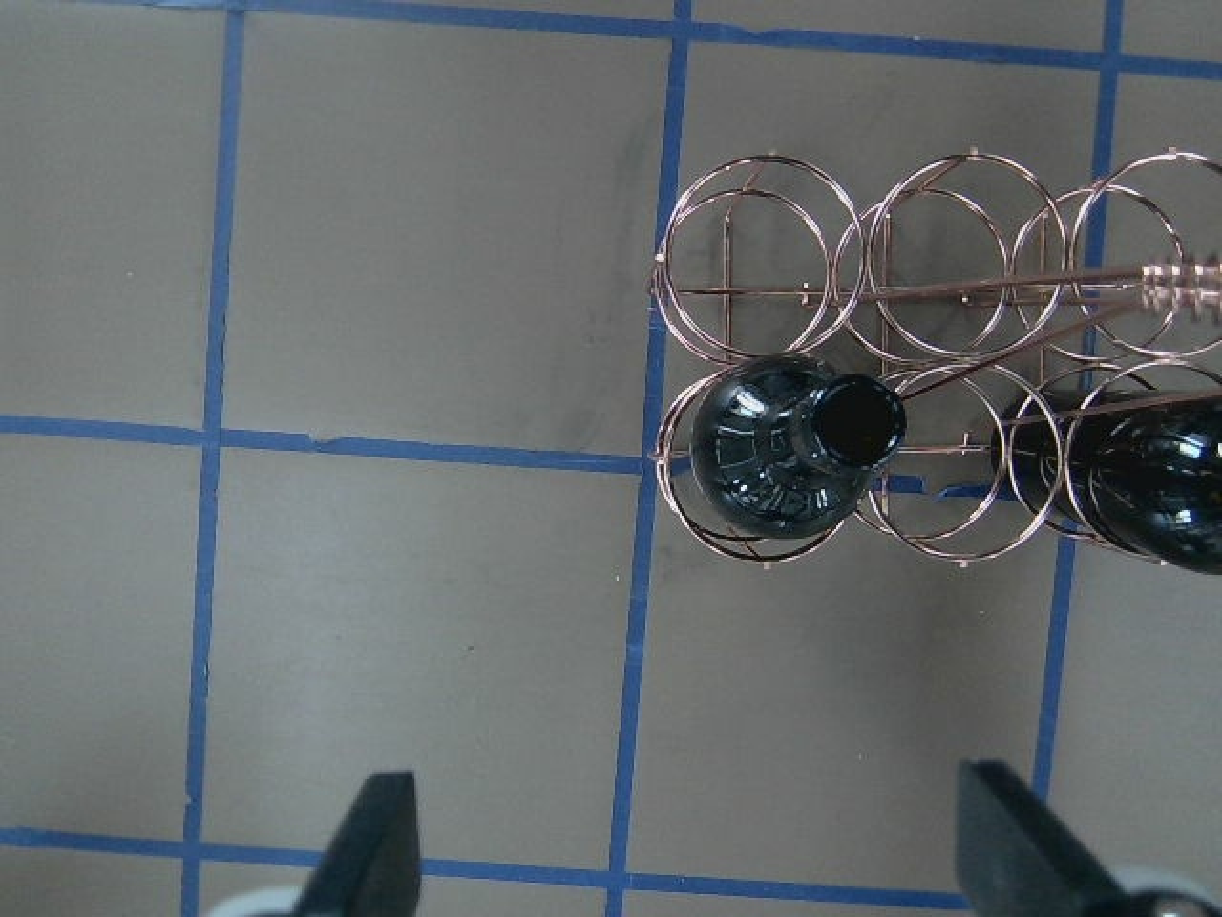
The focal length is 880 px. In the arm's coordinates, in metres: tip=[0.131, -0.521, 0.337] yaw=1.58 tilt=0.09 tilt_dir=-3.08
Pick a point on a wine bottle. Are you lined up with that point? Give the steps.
Wine bottle: at (799, 434)
Spot straight below the gripper: (642, 560)
Gap right in the image: about 0.041 m
Gap up in the image: about 0.065 m
Image right, in the arm's axes = (cos(yaw), sin(yaw)) = (cos(1.58), sin(1.58)) = (-0.009, 1.000)
Image up, in the arm's axes = (-sin(yaw), cos(yaw)) = (-1.000, -0.009)
Move = gap right * image right + gap up * image up = 0.041 * (-0.009, 1.000) + 0.065 * (-1.000, -0.009) = (-0.065, 0.040) m
Target = tip + move = (0.131, -0.521) + (-0.065, 0.040) = (0.066, -0.481) m
Length of the move = sqrt((-0.065)^2 + 0.040^2) = 0.076 m
Lined up (within 0.02 m)? 0.076 >= 0.02, so no
